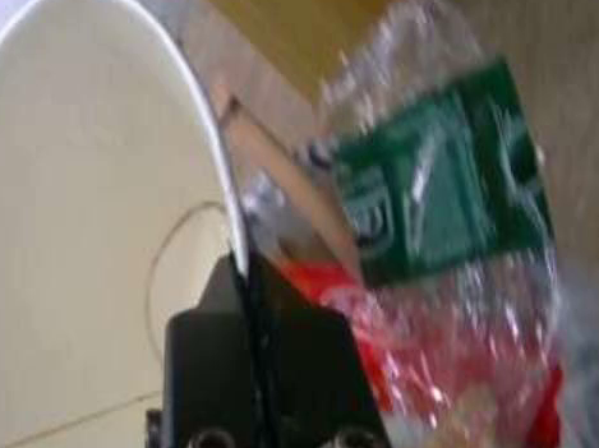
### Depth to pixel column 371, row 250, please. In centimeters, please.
About 26.0 centimetres

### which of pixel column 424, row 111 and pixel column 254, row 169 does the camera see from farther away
Pixel column 254, row 169

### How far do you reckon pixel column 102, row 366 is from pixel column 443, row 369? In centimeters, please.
About 12.9 centimetres

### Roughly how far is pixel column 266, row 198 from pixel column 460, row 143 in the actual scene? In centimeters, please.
About 10.2 centimetres

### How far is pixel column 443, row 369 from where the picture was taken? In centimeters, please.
About 24.6 centimetres

